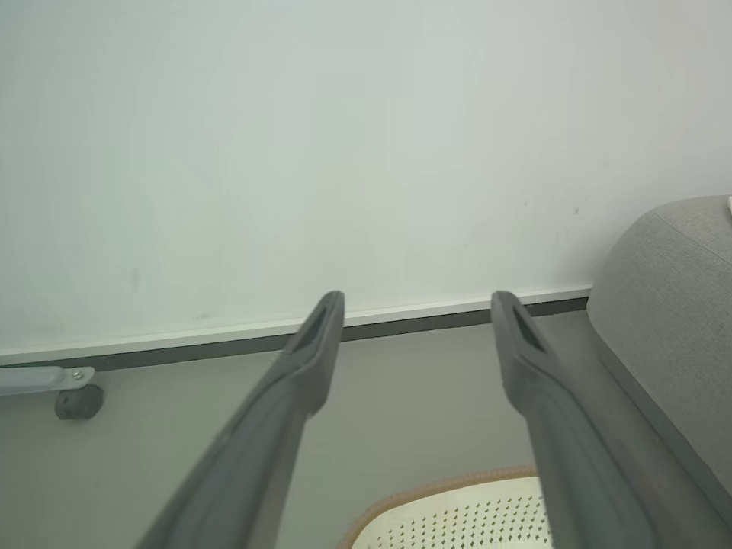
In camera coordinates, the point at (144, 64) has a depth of 19 inches.
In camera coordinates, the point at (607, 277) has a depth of 22 inches.
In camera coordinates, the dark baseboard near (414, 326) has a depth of 29 inches.
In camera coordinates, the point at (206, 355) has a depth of 28 inches.
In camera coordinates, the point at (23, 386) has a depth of 23 inches.
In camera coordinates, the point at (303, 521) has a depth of 19 inches.
